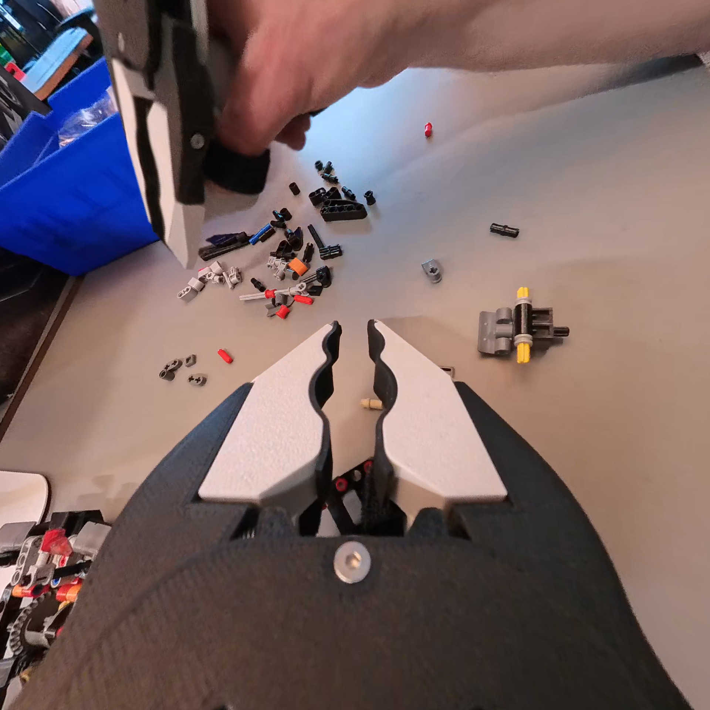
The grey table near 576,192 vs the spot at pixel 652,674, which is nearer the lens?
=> the spot at pixel 652,674
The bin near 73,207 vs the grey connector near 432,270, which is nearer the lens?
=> the grey connector
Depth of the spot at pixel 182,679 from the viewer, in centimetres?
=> 3.8 centimetres
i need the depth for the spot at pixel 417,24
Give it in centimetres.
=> 14.6 centimetres
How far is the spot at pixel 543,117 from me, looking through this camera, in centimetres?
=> 20.6 centimetres
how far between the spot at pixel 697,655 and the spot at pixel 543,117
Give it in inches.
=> 11.1 inches
